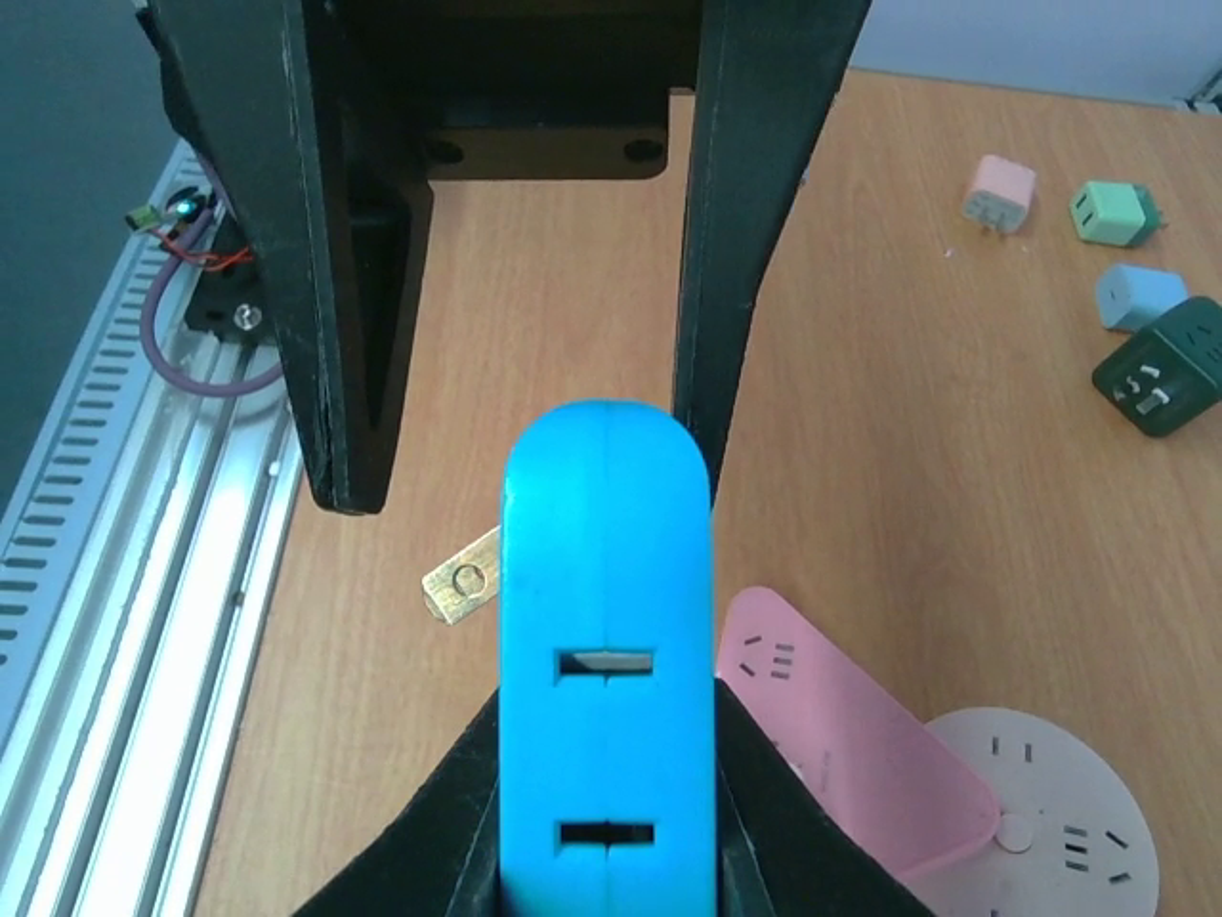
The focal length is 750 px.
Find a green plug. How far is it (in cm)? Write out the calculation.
Pixel: (1112, 213)
Opposite edges: (1112, 245), (1117, 182)
Apparent span = √((1117 − 1112)² + (245 − 182)²) = 63 px
Actual span ≈ 4.5 cm
Distance from the camera = focal length × actual span ÷ apparent span = 750 × 4.5 ÷ 63 = 53.6 cm
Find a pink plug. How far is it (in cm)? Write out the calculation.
Pixel: (997, 191)
Opposite edges: (988, 225), (1013, 163)
Apparent span = √((1013 − 988)² + (225 − 163)²) = 67 px
Actual span ≈ 4.8 cm
Distance from the camera = focal length × actual span ÷ apparent span = 750 × 4.8 ÷ 67 = 53.7 cm
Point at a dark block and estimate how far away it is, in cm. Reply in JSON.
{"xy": [1165, 373], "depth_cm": 43.0}
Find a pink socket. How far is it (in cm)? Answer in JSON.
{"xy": [860, 734], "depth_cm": 29.9}
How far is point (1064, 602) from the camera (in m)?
0.40
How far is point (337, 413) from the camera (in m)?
0.10
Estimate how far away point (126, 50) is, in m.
0.52
